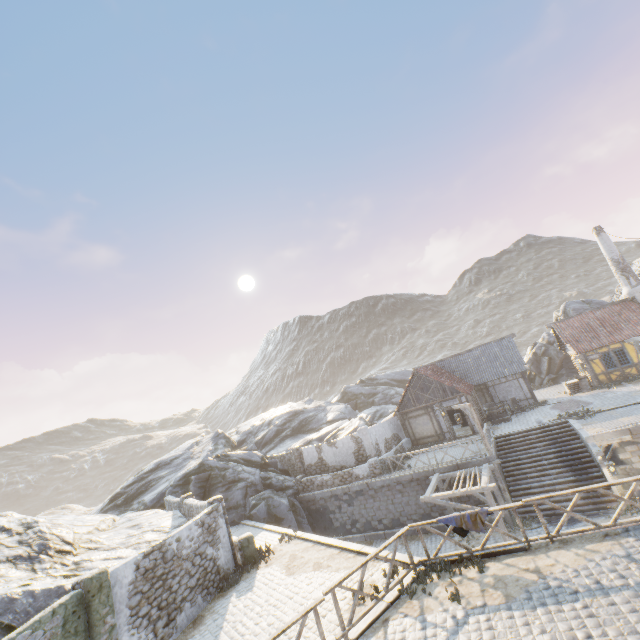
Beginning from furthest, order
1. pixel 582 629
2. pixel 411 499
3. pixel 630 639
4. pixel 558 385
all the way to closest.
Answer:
pixel 558 385 → pixel 411 499 → pixel 582 629 → pixel 630 639

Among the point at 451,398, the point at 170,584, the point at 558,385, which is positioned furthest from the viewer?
the point at 558,385

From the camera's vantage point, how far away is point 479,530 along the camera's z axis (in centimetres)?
958

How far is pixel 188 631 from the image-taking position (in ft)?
35.8

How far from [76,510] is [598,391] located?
102m

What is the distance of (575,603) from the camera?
6.89 m

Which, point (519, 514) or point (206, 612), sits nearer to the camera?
point (206, 612)

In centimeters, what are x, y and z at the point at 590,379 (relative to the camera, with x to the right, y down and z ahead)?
(2153, 474, 2547)

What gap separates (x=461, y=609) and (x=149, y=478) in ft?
96.3

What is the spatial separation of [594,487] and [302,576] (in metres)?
10.1

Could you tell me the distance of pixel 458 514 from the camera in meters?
9.88

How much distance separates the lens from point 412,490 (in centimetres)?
1994

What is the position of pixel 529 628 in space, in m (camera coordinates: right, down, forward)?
(4.37, 6.44, 6.68)

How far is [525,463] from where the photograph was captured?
1909 cm

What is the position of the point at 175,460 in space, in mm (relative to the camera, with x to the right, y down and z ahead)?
(-13660, 13282, 30250)

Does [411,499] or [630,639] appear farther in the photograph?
[411,499]

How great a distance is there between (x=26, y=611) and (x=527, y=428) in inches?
980

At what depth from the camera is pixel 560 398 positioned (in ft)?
85.4

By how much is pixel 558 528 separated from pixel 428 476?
11.2 metres

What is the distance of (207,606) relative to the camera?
39.9 feet

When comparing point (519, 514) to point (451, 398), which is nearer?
point (519, 514)

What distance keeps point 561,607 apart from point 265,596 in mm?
9235

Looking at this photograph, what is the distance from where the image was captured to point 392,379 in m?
46.8
